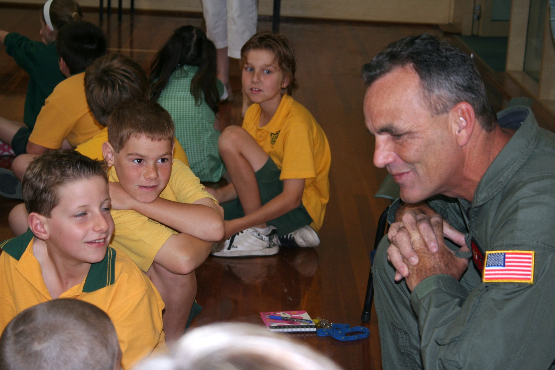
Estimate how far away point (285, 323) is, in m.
1.975
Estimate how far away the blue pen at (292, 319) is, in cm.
201.4
